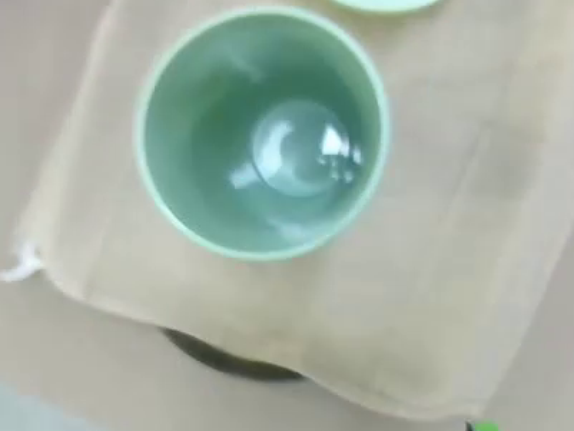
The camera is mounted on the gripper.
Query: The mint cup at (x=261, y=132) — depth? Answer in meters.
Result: About 0.328 m from the camera.
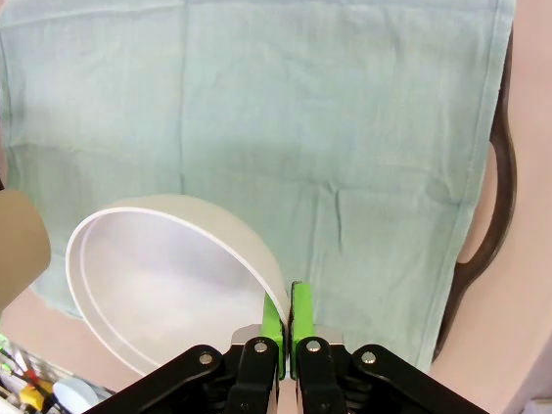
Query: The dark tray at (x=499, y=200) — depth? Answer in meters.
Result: About 0.183 m from the camera.
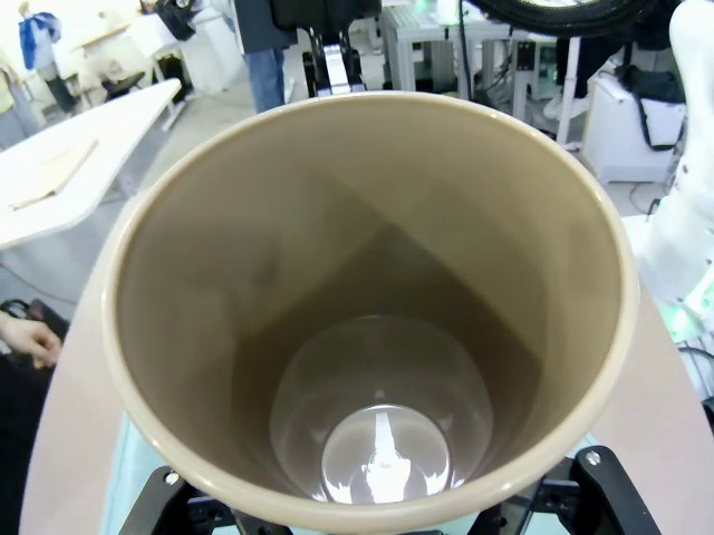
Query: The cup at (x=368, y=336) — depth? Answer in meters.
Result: About 0.163 m from the camera.
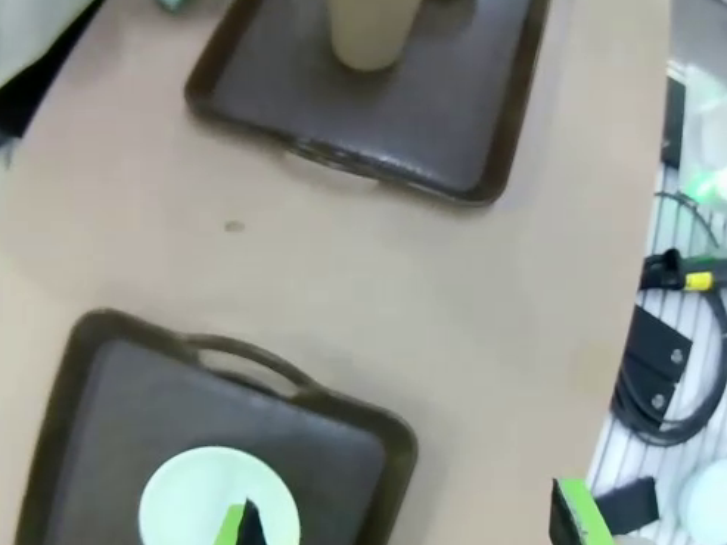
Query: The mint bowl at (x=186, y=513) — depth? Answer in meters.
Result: About 0.333 m from the camera.
